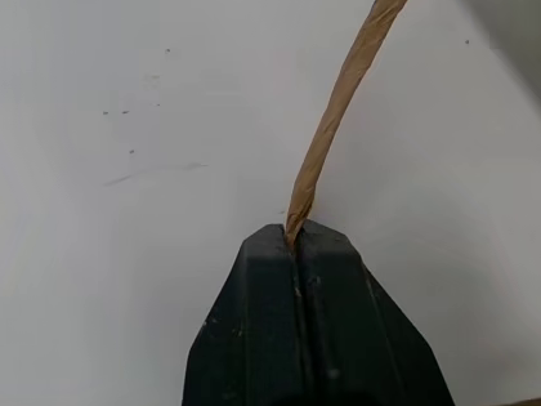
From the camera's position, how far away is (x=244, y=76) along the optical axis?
116 mm

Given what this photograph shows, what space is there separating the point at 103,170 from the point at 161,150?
0.014m

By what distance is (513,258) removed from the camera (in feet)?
0.341

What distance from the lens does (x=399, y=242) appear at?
10.1 cm

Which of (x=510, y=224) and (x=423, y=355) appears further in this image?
(x=510, y=224)

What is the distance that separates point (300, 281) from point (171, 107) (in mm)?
58

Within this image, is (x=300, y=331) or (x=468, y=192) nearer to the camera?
(x=300, y=331)

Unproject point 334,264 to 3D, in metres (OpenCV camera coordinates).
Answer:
(0.010, 0.009, 0.078)

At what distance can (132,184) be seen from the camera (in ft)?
0.356

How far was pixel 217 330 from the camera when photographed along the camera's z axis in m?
0.069

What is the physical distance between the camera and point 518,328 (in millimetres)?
98

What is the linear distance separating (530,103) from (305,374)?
8.9 cm

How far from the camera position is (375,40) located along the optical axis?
0.110 metres

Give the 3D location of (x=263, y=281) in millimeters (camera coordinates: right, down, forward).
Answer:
(-1, 11, 73)

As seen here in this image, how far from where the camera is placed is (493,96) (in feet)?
0.379

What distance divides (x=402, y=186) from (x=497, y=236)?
2.2cm

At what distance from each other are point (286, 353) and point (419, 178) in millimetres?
57

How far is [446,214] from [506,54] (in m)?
0.043

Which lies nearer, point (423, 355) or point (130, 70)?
point (423, 355)

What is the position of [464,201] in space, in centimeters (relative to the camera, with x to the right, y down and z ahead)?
(4.0, 0.0, 10.7)

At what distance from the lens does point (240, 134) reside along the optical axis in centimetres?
11.1
